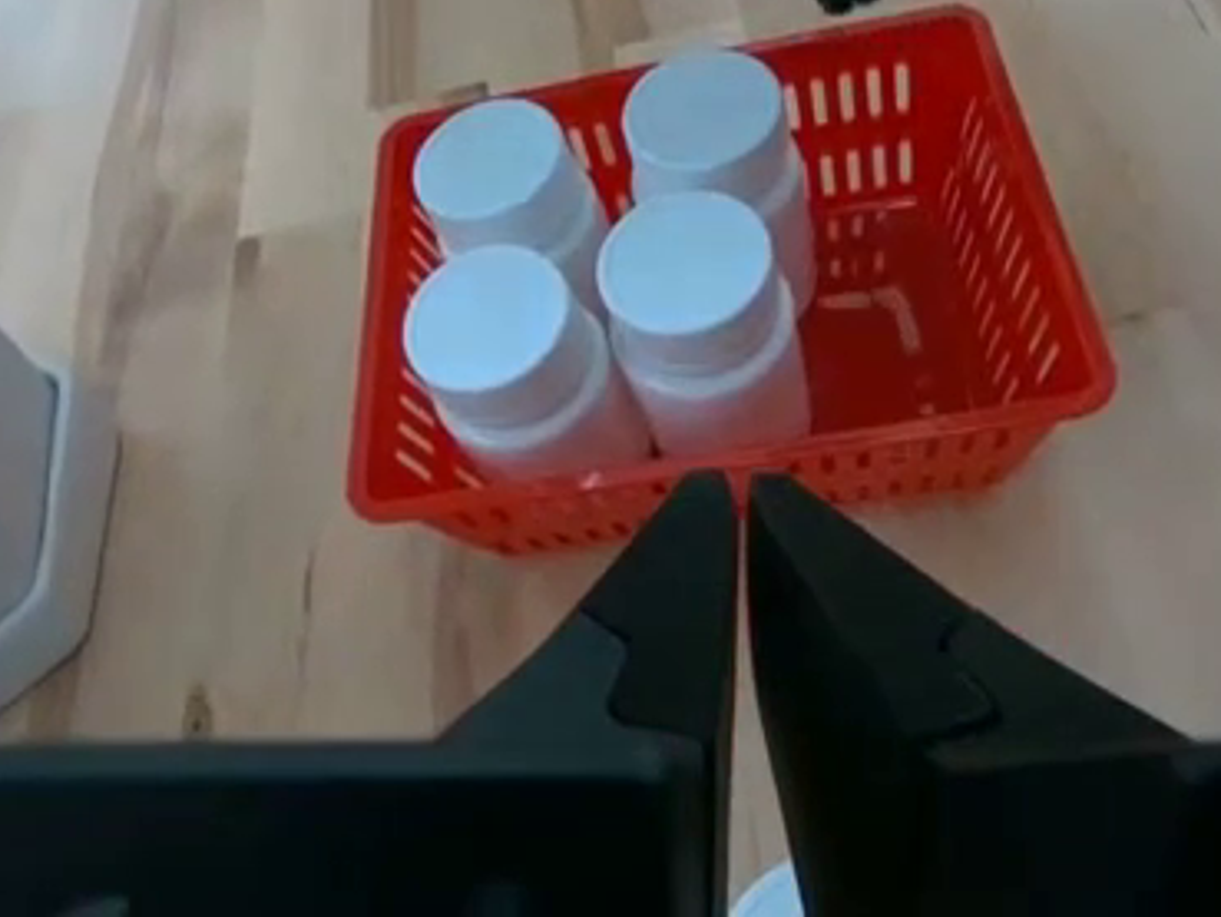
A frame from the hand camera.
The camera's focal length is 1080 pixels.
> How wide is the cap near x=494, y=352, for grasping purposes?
I'd say 0.037 meters.
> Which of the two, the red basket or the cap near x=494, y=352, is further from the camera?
The red basket is further away.
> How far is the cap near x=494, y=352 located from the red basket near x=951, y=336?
Approximately 0.128 meters.
